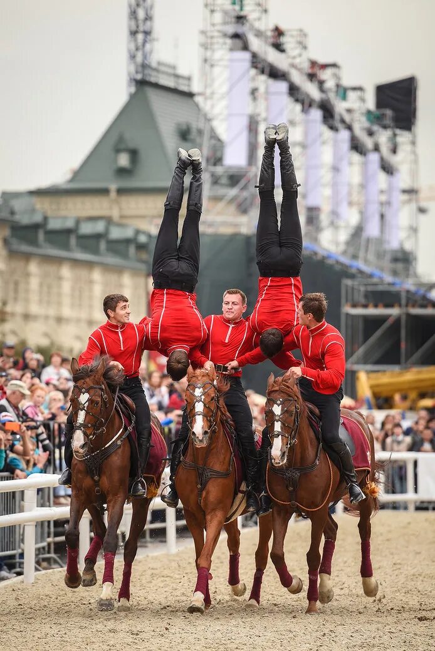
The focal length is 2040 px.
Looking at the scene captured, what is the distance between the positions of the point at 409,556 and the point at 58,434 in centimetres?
469

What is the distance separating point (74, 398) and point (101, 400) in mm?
300

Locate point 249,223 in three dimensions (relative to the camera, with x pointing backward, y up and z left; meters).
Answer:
(-61.53, 3.07, -0.97)

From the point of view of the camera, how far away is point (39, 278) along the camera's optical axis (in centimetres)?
6837

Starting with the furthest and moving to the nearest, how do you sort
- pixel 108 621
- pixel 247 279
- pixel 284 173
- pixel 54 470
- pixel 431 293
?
1. pixel 431 293
2. pixel 247 279
3. pixel 54 470
4. pixel 284 173
5. pixel 108 621

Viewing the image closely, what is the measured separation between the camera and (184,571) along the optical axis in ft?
73.5

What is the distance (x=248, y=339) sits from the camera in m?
18.1

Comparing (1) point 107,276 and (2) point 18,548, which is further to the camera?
(1) point 107,276

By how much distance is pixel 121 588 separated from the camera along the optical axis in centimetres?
1727

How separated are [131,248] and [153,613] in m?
62.1

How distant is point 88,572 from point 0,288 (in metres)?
46.9

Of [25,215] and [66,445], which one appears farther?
[25,215]

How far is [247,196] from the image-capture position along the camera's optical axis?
220 feet

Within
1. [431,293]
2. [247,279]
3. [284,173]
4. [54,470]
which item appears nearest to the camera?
[284,173]

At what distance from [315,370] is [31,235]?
168 feet

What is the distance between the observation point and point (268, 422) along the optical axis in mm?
16422

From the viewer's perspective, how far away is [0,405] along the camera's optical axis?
2139 centimetres

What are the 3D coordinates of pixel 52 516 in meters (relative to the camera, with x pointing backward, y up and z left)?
(-20.58, -1.93, 1.66)

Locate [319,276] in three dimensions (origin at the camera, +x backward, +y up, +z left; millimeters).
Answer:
(-63656, 1513, -3173)

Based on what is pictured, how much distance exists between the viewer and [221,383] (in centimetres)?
1677

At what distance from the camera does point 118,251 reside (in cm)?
7831

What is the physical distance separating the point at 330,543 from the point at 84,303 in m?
55.8

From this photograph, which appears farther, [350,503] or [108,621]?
[350,503]
